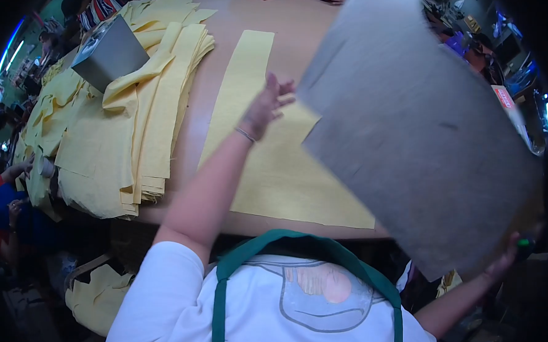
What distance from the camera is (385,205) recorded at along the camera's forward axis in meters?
0.241

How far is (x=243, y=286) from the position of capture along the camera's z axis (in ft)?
0.487

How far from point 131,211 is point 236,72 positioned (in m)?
0.419

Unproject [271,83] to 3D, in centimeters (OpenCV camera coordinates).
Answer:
(-0.3, -12.9, 25.8)

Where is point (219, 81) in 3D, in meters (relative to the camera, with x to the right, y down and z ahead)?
(-0.137, -0.232, 0.432)

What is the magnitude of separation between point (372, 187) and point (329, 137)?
0.320 feet

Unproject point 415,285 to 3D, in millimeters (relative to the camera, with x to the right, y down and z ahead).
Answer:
(459, 359, 394)

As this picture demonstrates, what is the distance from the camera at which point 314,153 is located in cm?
29.6

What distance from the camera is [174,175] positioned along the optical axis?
1.237ft

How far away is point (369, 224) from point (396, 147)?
0.737 ft

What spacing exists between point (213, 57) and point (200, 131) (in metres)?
0.240

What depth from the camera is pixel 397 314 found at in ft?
0.439

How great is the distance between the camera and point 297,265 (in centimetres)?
18.4

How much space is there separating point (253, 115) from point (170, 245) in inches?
8.33

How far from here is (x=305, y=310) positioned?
13.9 cm

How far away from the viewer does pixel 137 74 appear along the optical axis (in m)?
0.322

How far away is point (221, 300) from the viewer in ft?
0.434

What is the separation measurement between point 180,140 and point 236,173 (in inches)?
8.33
